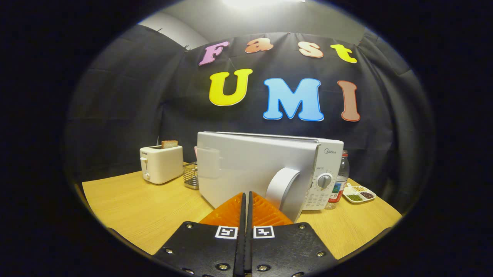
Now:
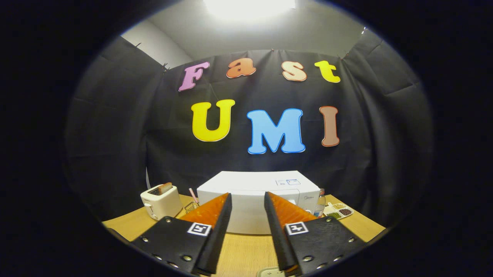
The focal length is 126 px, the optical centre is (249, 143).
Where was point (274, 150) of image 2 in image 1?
[290, 116]
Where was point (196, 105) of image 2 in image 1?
[215, 75]
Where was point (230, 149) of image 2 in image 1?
[245, 114]
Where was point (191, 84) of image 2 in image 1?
[211, 59]
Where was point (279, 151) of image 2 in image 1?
[295, 117]
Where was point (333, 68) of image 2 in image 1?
[349, 51]
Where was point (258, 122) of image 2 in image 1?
[275, 89]
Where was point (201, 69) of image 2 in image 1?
[221, 47]
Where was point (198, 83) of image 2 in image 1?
[217, 58]
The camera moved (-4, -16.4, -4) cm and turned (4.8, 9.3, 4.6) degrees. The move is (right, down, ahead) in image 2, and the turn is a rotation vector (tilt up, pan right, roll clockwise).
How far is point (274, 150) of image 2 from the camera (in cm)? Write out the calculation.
Same point in image 1: (290, 116)
Lens distortion: too large to triangulate
Estimated depth ≈ 71.0 cm
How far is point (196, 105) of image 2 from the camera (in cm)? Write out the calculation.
Same point in image 1: (215, 75)
Lens distortion: too large to triangulate
Estimated depth ≈ 79.4 cm
